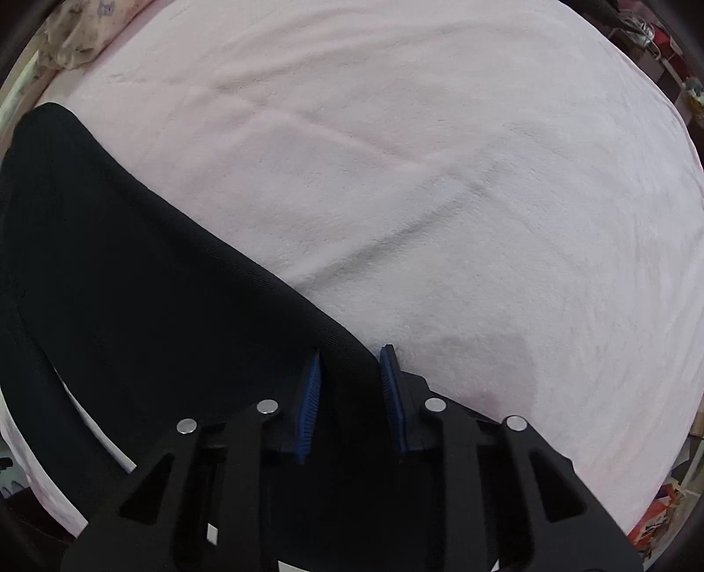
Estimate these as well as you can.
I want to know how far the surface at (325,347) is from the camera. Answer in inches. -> 4.4 inches from the camera.
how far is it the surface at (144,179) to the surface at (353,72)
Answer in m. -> approx 0.158 metres
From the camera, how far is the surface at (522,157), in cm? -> About 13.1 centimetres from the camera.
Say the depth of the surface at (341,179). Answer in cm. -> Approximately 13.1 centimetres.
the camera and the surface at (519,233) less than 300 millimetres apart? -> Yep
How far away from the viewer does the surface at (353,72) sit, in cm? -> It's about 13.7 centimetres away.
